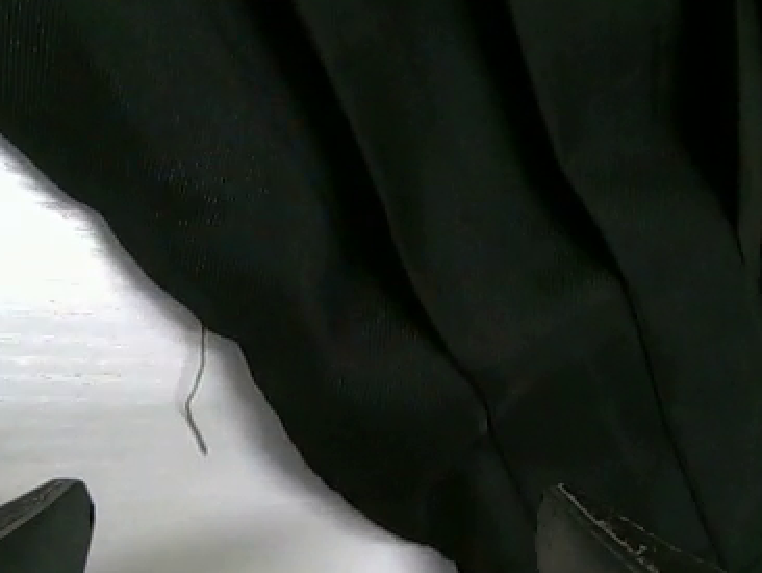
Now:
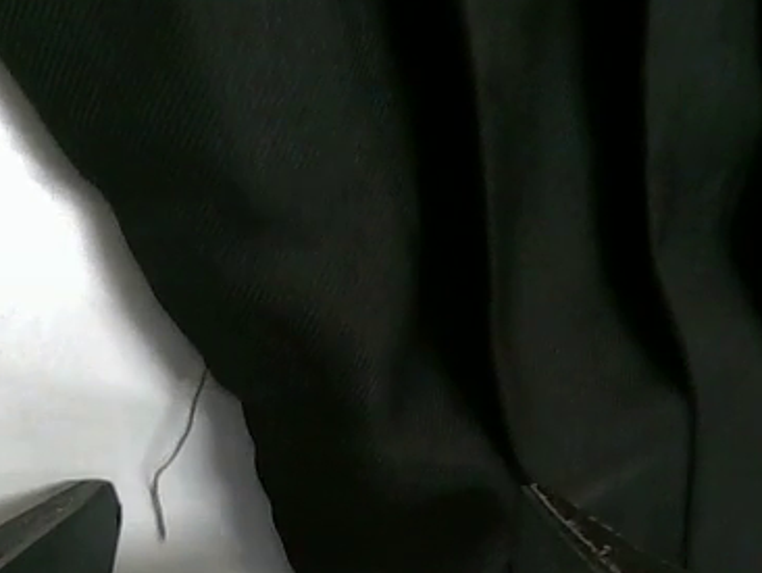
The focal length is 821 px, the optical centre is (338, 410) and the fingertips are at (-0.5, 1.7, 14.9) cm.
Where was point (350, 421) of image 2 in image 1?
[310, 340]
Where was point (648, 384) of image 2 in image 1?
[578, 270]
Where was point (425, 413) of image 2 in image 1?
[370, 328]
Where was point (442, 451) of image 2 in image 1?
[393, 356]
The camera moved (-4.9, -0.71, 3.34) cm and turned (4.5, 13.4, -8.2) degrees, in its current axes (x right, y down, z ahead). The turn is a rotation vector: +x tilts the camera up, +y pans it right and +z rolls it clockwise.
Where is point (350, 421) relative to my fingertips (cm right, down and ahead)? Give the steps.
In image 1: (310, 340)
Lens distortion: small
Corrected for the turn = (310, 340) rotated by (-4.5, -13.4, 8.2) degrees = (120, 386)
Disparity in x = 120 - 350 = -230 px
Pixels from centre = 120 - 338 = -218 px
Depth = (focal length * move right - pixels from centre * move ahead) / disparity = (821 * (-4.9) - (-218) * 3.34) / (-230) = (-4022.9 - (-728.12)) / (-230) = -3294.78 / (-230) = 14.3 cm
Right of the camera = (x - centre x) * depth / focal length = (350 - 338) * 14.3 / 821 = 0.2 cm
Down from the camera = (y - centre y) * depth / focal length = (421 - 410) * 14.3 / 821 = 0.2 cm
Offset = (right, down, depth) - fingertips = (0.2, 0.2, 14.3) - (-0.5, 1.7, 14.9) = (0.7, -1.5, -0.6) cm
Between the fingers? maybe
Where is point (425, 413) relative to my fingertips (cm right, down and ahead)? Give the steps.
In image 1: (370, 328)
Lens distortion: small
Corrected for the turn = (370, 328) rotated by (-4.5, -13.4, 8.2) degrees = (184, 384)
Disparity in x = 184 - 425 = -241 px
Pixels from centre = 184 - 338 = -154 px
Depth = (focal length * move right - pixels from centre * move ahead) / disparity = (821 * (-4.9) - (-154) * 3.34) / (-241) = (-4022.9 - (-514.36)) / (-241) = -3508.54 / (-241) = 14.6 cm
Right of the camera = (x - centre x) * depth / focal length = (425 - 338) * 14.6 / 821 = 1.5 cm
Down from the camera = (y - centre y) * depth / focal length = (413 - 410) * 14.6 / 821 = 0.1 cm
Offset = (right, down, depth) - fingertips = (1.5, 0.1, 14.6) - (-0.5, 1.7, 14.9) = (2.0, -1.6, -0.3) cm
Between the fingers? maybe
